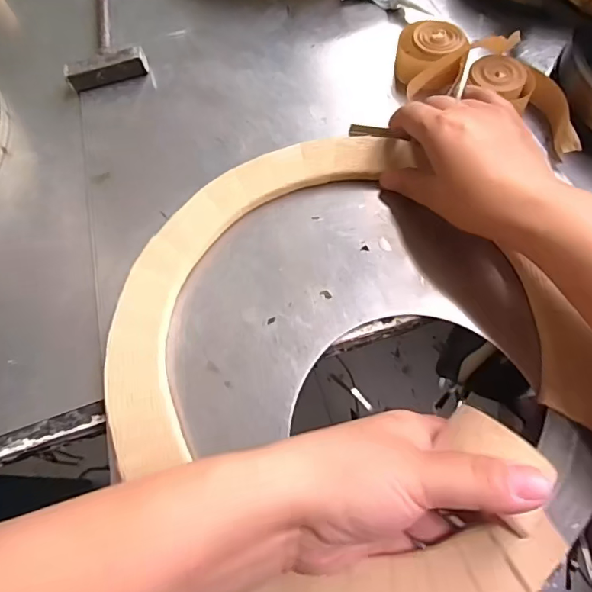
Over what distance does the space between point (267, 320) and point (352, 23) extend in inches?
12.62

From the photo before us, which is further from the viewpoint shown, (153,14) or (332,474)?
(153,14)

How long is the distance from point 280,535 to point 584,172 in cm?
33.9

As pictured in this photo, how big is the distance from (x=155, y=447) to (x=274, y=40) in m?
0.382

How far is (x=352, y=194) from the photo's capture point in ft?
1.174

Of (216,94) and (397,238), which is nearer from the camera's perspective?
(397,238)

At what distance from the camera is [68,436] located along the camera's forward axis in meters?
0.326

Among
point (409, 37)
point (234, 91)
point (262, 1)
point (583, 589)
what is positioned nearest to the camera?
point (409, 37)

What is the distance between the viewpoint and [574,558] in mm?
926

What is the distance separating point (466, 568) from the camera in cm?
26.0

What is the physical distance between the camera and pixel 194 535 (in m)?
0.217

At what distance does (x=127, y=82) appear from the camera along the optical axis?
1.427ft

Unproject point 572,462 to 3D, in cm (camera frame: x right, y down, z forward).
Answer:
(15.3, 8.9, 27.6)

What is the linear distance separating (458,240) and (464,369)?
0.816ft

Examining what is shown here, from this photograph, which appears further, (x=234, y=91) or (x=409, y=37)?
(x=234, y=91)

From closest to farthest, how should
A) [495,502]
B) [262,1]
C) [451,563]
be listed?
[495,502] < [451,563] < [262,1]

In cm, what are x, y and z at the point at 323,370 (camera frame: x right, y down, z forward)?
(6.1, 14.9, 105.8)

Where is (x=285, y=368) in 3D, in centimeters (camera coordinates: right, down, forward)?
(-0.6, 4.4, 32.0)

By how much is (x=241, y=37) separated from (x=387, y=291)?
31.7 cm

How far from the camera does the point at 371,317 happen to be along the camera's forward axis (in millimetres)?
328

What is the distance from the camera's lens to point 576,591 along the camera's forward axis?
90.5cm

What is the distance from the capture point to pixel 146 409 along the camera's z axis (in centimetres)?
30.6

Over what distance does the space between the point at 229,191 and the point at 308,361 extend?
0.466 feet
